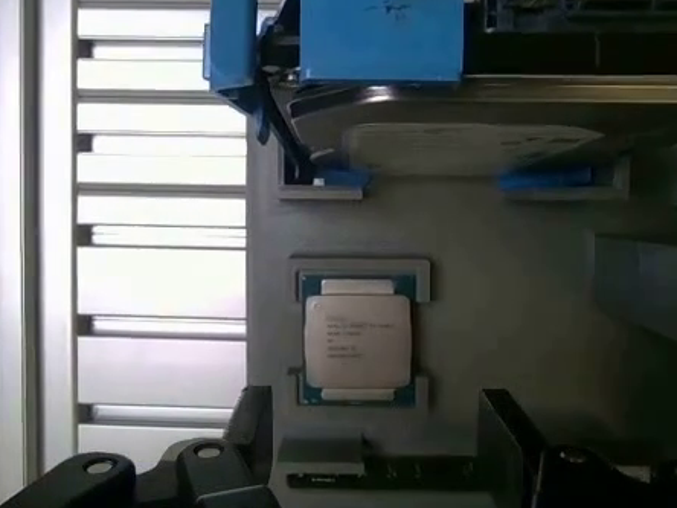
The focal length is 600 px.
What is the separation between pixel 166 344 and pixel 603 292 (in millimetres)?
183

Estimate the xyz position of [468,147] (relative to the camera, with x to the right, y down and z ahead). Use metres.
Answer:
(0.035, -0.029, 0.160)

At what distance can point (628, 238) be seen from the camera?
23.2cm

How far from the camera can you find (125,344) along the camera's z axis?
263 mm

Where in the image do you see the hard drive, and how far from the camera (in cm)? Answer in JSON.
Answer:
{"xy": [481, 121], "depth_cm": 12.3}

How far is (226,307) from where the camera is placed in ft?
0.855

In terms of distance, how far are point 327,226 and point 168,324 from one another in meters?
0.083

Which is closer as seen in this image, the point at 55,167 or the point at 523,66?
the point at 523,66

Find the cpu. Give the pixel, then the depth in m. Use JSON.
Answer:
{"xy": [357, 337], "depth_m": 0.240}

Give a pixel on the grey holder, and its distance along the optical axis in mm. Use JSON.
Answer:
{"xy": [612, 180], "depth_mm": 212}

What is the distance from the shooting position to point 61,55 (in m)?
0.252

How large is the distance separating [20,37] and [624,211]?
26.5 centimetres

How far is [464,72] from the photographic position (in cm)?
9.9

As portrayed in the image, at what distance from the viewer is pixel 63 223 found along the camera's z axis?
0.258 metres

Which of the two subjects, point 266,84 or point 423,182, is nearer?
point 266,84

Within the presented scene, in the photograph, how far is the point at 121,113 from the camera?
0.255 meters

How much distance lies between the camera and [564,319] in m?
0.252

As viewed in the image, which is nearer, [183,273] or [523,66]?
[523,66]

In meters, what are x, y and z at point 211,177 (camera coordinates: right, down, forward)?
(-0.055, -0.033, 0.256)

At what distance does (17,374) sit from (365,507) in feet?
0.533
